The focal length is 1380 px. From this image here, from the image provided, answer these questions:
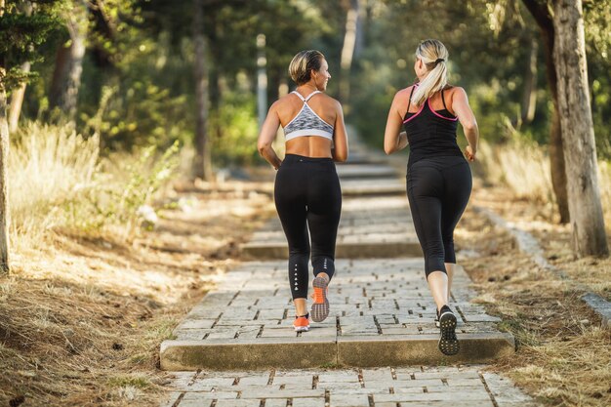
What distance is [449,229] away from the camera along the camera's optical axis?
942 centimetres

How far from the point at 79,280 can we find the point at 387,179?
20.6 meters

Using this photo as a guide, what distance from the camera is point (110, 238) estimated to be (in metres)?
15.6

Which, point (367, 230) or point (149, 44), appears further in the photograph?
point (149, 44)

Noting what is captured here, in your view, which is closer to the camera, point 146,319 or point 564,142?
point 146,319

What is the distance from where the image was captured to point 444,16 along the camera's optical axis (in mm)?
26201

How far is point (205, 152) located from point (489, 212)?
1180cm

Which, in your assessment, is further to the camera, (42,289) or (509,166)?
(509,166)

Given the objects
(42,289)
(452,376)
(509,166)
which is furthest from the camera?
(509,166)

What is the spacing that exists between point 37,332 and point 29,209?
14.6 ft

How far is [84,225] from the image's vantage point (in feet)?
48.8

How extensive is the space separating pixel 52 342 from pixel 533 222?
35.4 feet

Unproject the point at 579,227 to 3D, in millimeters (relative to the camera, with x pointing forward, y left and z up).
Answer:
(13526, -2684, -239)

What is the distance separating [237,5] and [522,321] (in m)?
23.4

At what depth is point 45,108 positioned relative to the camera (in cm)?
1968

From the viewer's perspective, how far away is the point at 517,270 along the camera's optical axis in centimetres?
1380

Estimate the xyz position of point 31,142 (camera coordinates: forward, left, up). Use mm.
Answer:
(14951, 2967, 666)

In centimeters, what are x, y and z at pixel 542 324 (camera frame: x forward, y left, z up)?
(1007, -173, -88)

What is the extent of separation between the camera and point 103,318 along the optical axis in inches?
426

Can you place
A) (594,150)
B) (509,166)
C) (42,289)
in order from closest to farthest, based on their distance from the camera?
(42,289) < (594,150) < (509,166)

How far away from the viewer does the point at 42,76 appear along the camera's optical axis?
20.1 metres

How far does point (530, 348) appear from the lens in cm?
906

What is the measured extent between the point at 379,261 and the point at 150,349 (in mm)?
7002
